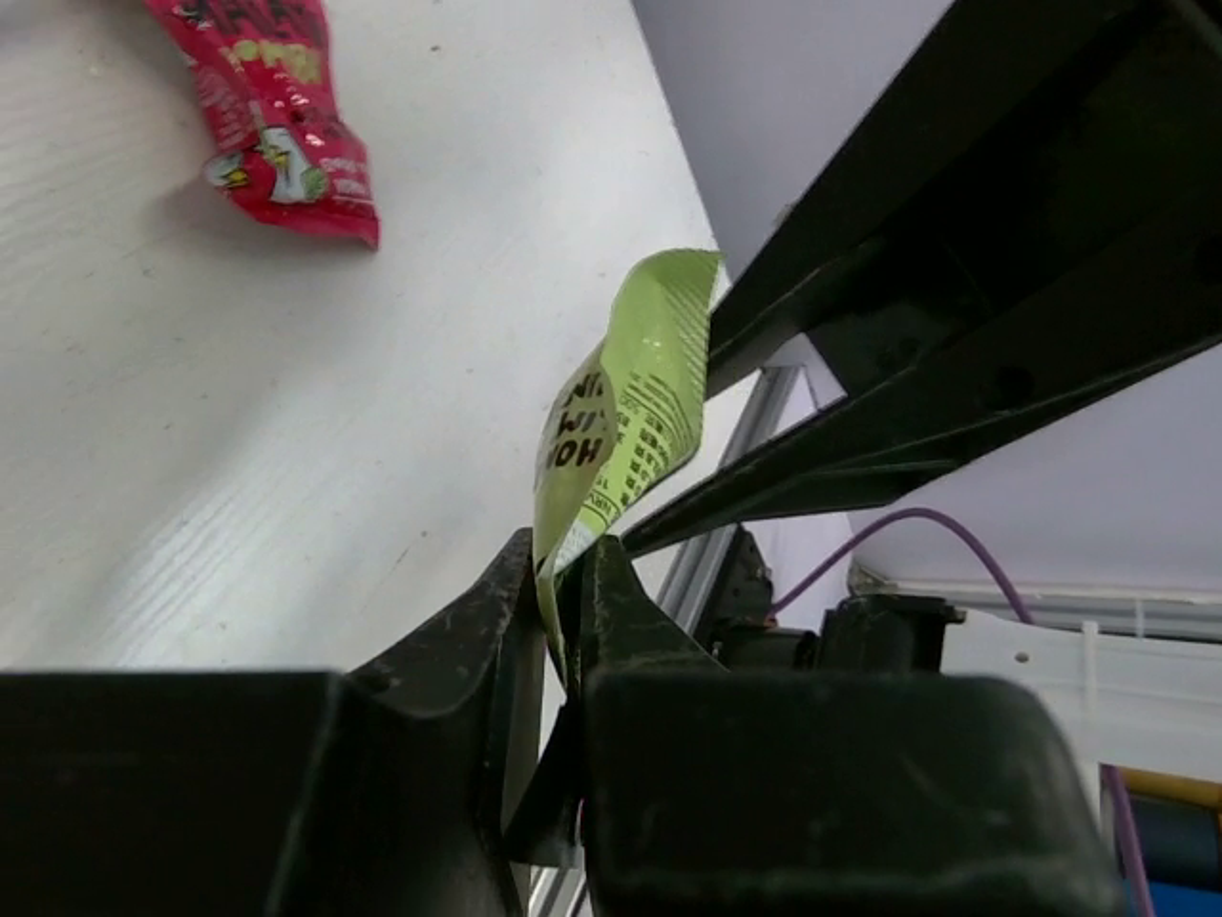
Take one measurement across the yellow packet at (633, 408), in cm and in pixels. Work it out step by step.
True size ~ 6.5 cm
Edge pixels: (538, 589), (716, 254)
Size in the image = sqrt((716 - 538)**2 + (589 - 254)**2) = 379 px
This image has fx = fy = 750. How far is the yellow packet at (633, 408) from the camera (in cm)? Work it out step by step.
Distance = focal length * true size / size in the image = 750 * 6.5 / 379 = 12.9 cm
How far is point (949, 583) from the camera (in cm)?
74.3
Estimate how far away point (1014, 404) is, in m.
0.129
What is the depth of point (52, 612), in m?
0.189
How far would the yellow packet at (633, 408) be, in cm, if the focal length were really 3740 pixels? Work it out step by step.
Distance = focal length * true size / size in the image = 3740 * 6.5 / 379 = 64.1 cm
